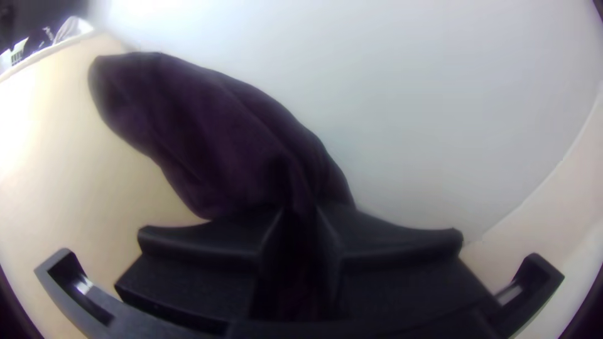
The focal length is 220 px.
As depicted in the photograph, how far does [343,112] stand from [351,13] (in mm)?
219

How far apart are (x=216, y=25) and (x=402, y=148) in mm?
561

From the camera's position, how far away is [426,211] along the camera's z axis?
20.47 inches

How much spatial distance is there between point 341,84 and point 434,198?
15.46 inches

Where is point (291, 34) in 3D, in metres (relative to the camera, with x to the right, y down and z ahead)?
(-0.024, -0.242, 0.431)

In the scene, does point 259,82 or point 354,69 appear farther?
point 259,82

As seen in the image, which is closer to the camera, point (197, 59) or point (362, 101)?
point (362, 101)

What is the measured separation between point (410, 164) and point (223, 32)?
57.2cm

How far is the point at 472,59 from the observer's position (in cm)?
32.0

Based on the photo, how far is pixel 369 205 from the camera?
1.876ft

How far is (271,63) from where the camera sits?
47.7 cm

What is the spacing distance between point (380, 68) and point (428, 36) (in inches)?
5.07

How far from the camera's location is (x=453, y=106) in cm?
38.2

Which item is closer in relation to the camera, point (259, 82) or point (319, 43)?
point (319, 43)

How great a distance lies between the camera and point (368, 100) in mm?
446

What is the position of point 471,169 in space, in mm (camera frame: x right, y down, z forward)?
(431, 66, 423)

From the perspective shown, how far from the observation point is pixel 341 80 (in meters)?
0.446

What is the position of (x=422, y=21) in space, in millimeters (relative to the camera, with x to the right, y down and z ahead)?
(239, -244, 329)

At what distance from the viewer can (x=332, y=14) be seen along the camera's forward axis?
0.383 meters

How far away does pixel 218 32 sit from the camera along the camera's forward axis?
0.479 metres

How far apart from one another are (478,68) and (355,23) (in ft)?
0.936
